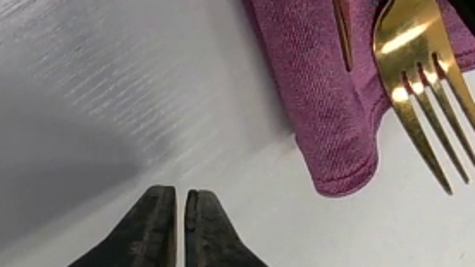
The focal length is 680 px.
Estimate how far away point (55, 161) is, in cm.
14.6
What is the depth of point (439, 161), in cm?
22.8
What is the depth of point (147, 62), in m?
0.149
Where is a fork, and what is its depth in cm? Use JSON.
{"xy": [413, 54], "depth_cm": 18.5}
